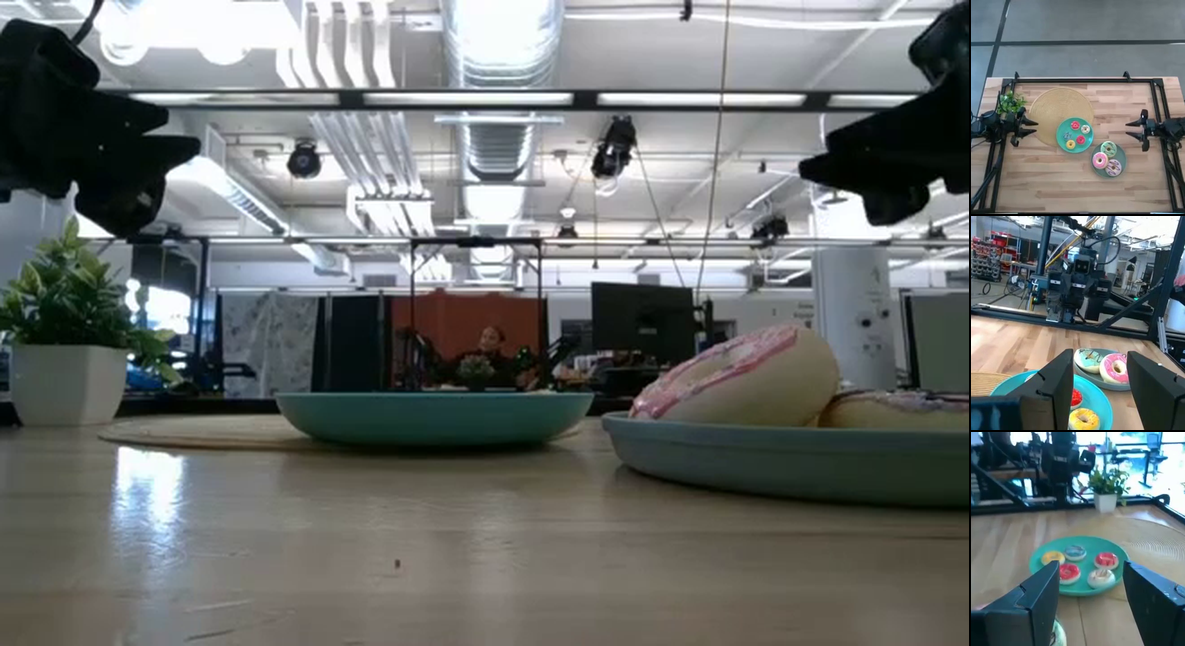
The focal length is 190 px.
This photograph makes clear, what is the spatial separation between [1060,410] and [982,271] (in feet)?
14.29

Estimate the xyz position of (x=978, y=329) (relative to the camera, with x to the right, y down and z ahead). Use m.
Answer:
(-0.262, 0.018, 0.516)

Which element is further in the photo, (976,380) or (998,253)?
(998,253)

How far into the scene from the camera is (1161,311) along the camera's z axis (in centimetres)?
66.8

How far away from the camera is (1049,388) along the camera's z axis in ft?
0.21

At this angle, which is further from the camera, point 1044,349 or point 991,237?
point 991,237

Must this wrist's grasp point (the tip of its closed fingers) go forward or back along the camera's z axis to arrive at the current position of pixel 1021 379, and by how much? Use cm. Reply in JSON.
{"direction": "forward", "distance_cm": 22.5}

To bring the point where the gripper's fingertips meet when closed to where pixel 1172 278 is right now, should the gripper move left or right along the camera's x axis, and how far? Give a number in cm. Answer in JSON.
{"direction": "right", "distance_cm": 30.3}

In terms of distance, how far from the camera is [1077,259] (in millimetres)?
533

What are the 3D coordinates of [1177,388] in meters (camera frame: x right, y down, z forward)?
(0.034, 0.022, 0.064)

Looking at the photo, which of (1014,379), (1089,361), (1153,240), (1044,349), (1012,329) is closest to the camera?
(1014,379)

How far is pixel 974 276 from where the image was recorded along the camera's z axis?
3.88m

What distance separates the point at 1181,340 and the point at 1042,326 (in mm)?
529

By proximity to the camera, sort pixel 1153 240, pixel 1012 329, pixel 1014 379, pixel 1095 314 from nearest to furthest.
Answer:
pixel 1014 379, pixel 1012 329, pixel 1095 314, pixel 1153 240

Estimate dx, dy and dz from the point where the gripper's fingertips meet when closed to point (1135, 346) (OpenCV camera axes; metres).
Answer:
(0.161, 0.050, 0.465)

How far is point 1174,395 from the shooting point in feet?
0.20

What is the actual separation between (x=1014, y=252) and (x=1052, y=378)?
13.554 feet

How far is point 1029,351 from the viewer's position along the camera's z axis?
456 millimetres

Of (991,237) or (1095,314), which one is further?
(991,237)

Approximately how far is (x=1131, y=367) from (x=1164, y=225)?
153.27 inches

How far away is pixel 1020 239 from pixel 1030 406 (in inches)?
159.32

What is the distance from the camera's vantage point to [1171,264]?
61.7cm

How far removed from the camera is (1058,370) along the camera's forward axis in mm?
77

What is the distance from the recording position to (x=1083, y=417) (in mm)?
271

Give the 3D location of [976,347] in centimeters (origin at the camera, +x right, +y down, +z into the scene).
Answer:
(-22.7, 5.4, 43.6)

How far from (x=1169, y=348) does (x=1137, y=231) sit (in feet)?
10.63

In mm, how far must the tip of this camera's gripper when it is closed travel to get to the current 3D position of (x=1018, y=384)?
257
